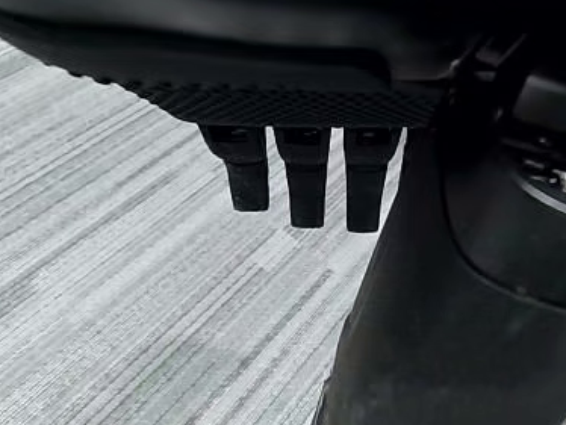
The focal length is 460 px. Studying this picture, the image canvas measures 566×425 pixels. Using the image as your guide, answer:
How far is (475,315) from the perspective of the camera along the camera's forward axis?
0.06 metres

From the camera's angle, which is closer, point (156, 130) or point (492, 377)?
point (492, 377)

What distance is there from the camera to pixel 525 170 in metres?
0.05

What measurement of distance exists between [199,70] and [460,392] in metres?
0.06

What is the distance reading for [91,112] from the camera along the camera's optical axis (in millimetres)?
721

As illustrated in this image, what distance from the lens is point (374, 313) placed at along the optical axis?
0.08 m

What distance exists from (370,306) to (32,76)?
0.79m

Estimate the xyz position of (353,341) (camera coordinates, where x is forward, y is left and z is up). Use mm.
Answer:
(85, -13, -24)

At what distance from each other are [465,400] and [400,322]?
0.052 feet

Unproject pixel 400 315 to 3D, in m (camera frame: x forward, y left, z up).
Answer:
(0.072, -0.019, -0.016)

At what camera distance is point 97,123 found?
715mm

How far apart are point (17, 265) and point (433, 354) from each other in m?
0.65

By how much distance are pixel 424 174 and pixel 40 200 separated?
2.229ft

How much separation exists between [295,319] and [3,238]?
1.235 ft

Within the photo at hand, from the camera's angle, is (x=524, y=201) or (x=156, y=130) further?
(x=156, y=130)

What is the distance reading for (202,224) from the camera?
671 millimetres

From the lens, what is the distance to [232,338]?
610 millimetres

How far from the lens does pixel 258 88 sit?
6.7cm

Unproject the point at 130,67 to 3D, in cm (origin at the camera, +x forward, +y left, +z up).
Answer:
(6.1, 1.9, 1.8)

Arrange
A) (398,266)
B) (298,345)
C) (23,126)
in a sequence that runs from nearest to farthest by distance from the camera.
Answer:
(398,266), (298,345), (23,126)

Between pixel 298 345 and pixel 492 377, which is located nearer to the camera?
pixel 492 377

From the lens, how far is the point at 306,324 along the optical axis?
0.63m

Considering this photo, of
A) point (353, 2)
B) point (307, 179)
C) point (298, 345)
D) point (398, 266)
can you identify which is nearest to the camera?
point (353, 2)
